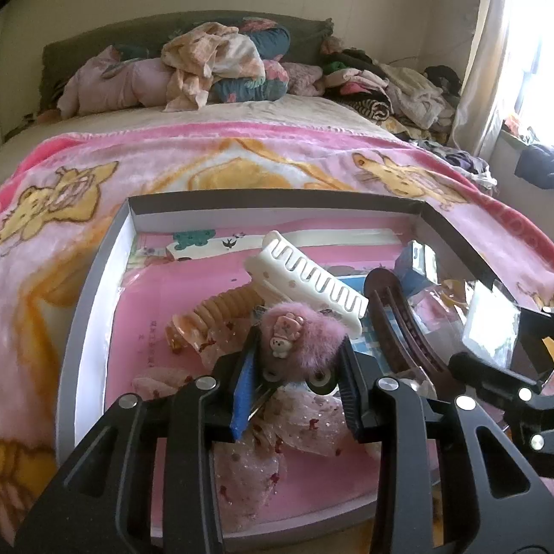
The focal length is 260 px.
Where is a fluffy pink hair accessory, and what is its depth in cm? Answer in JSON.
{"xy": [300, 339], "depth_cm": 9.5}
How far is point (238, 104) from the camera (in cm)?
80.9
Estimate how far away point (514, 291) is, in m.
0.23
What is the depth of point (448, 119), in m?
1.26
